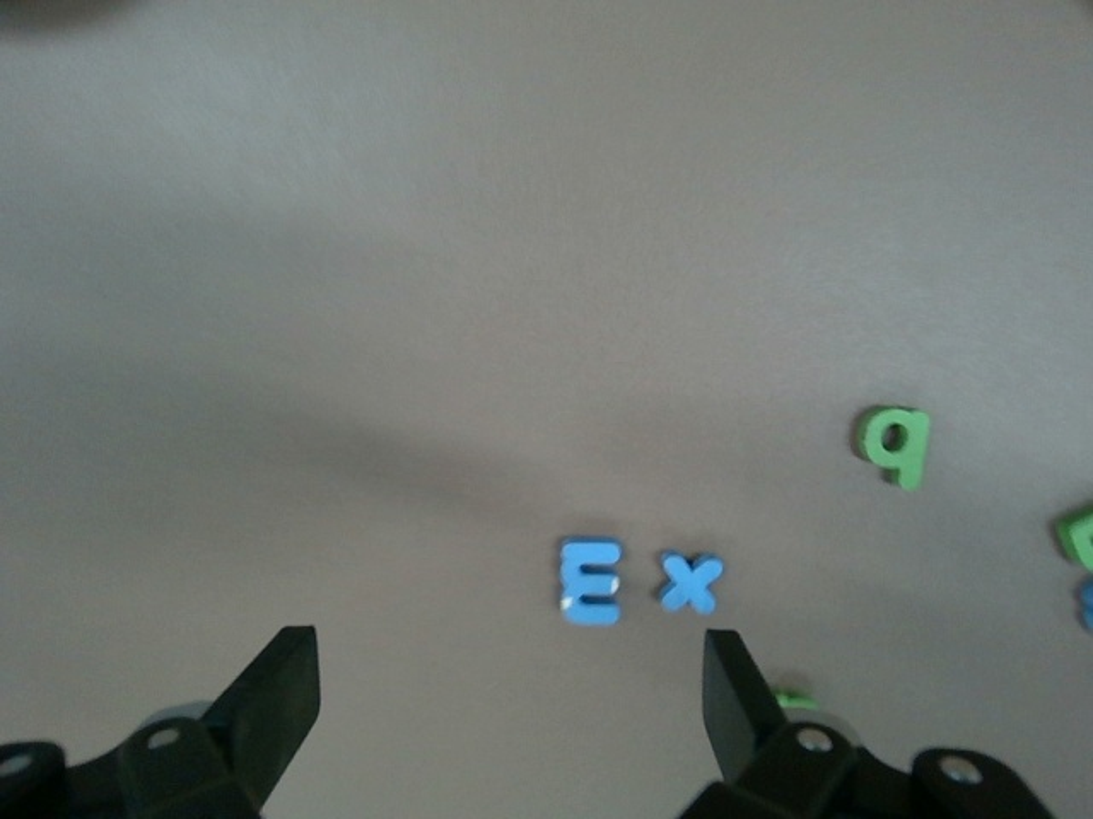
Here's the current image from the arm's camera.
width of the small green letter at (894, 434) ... 1 inch.
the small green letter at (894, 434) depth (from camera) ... 10 inches.
